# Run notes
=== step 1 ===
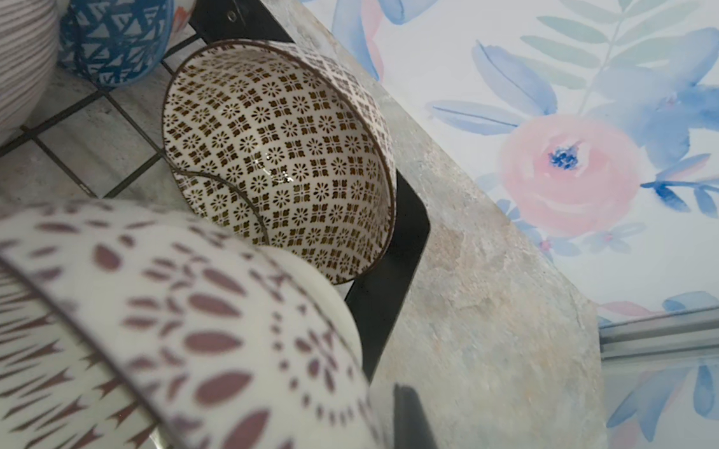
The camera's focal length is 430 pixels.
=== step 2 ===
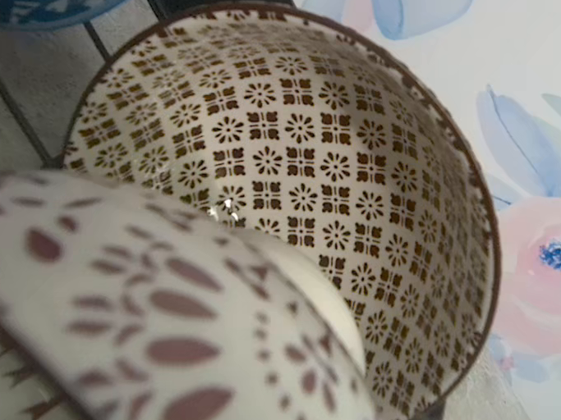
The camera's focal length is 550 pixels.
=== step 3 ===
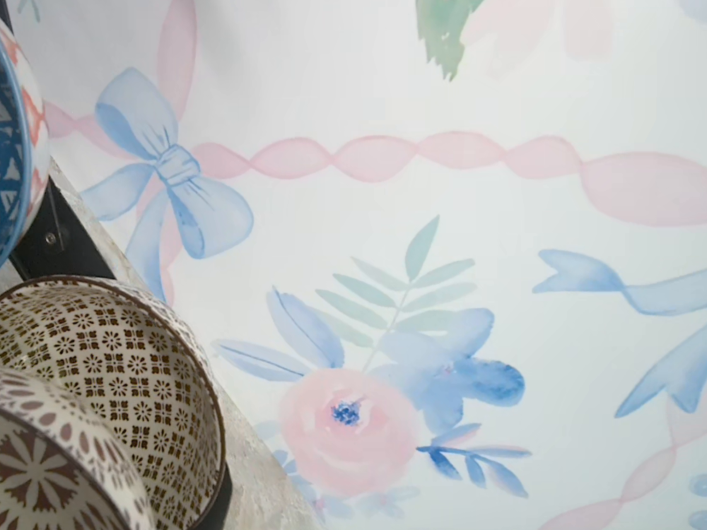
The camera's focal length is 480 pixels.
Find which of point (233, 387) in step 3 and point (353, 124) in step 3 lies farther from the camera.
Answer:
That's point (233, 387) in step 3.
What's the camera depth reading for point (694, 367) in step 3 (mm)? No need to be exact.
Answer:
Looks like 440 millimeters.
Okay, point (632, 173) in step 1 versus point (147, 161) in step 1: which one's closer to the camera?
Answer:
Point (147, 161) in step 1, by the look of it.
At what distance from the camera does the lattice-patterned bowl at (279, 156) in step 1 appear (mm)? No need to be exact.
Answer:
About 243 millimeters.
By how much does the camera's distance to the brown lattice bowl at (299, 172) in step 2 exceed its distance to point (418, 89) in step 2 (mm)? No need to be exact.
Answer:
75 millimeters behind.
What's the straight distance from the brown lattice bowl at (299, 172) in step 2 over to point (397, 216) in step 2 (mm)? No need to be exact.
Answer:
~38 millimeters
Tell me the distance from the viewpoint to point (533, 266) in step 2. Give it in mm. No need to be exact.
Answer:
Looks like 383 millimeters.
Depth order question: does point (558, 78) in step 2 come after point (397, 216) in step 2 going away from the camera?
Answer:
yes
